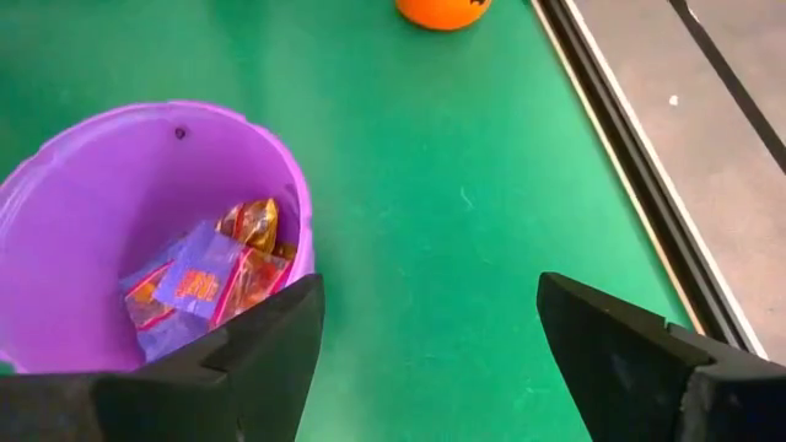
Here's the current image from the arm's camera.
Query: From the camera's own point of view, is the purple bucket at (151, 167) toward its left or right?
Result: Left
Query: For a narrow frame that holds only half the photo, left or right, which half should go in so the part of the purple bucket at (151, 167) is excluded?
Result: Right
